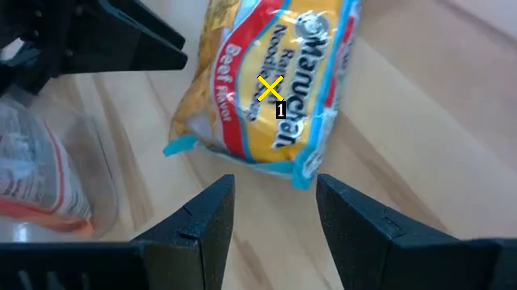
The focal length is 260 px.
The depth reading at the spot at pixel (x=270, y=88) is 0.17m.
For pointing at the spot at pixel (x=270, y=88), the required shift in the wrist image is up.
